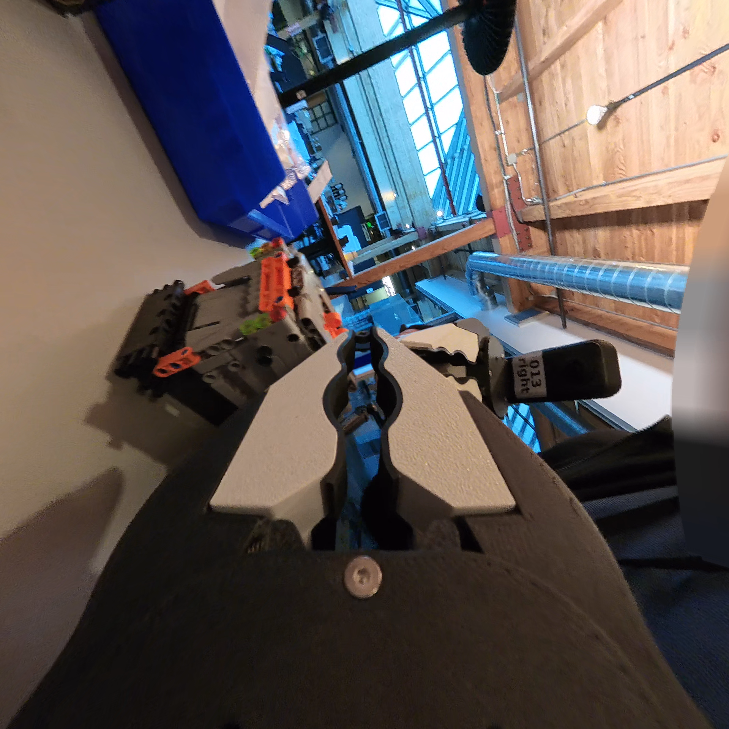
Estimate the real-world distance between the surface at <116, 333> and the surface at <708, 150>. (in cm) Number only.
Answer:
326.0
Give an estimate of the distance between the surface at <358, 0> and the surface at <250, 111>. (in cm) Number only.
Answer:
719.1
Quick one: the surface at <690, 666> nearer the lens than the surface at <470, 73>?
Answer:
yes
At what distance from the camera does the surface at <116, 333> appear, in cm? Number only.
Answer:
16.8
